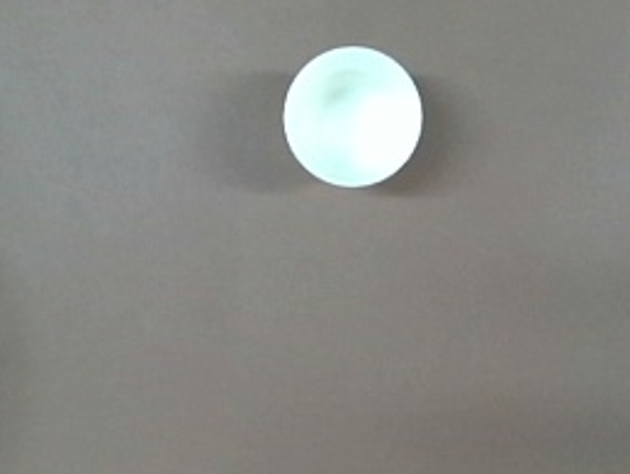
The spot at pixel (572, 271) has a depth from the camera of 61.5 cm.
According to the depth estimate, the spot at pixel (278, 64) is 61.4 cm from the camera.
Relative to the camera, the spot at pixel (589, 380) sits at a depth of 61.7 cm.
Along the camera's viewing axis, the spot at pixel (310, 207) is 61.7 cm out.
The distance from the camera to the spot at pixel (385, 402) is 62.1 cm.
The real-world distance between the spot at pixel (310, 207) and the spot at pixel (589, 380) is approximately 21.8 cm.
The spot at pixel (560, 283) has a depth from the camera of 61.5 cm.
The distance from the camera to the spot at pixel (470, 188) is 61.5 cm.
